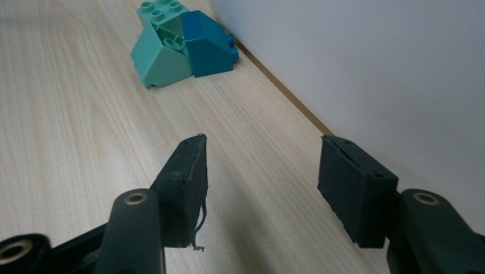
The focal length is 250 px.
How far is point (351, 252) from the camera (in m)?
0.117
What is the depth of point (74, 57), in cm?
19.8
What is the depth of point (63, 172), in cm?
14.6
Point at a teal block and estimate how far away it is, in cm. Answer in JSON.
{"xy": [159, 53], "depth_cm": 15.5}
